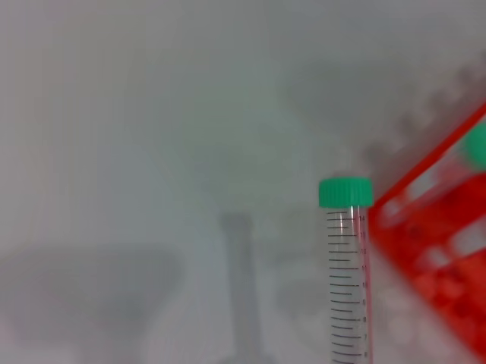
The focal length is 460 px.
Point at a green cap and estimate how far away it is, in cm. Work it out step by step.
Pixel: (474, 139)
Edge pixels: (474, 127), (474, 167)
Apparent size = 167 - 127 = 40 px
Physical size ≈ 1.8 cm
Distance from the camera = focal length · physical size / apparent size = 460 · 1.8 / 40 = 20.7 cm
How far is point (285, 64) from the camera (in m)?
0.354
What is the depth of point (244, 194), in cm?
31.1
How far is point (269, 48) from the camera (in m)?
0.356
